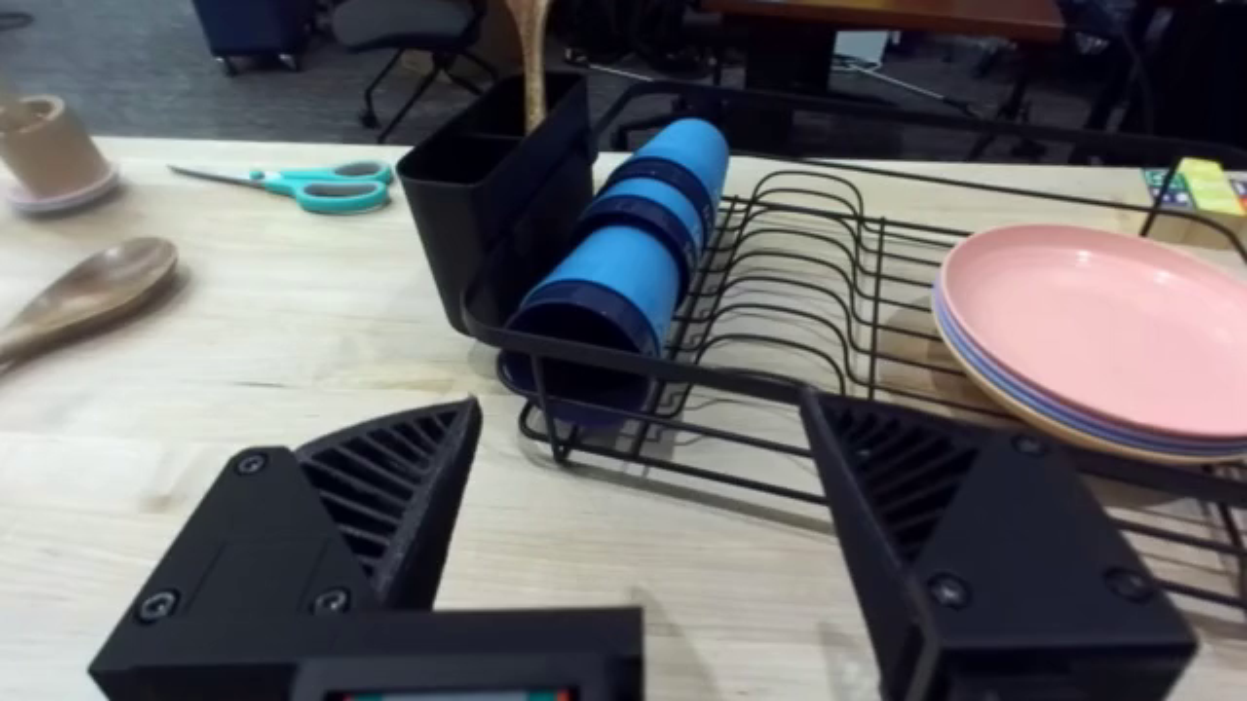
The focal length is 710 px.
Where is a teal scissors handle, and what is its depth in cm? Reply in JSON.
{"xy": [336, 195], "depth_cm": 58.0}
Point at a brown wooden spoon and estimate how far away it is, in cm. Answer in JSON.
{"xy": [119, 279], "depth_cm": 46.9}
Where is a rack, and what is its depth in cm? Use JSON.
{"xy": [807, 304], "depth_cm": 46.0}
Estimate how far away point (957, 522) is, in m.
0.123
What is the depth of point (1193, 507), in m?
0.343
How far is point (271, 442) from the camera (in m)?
0.381
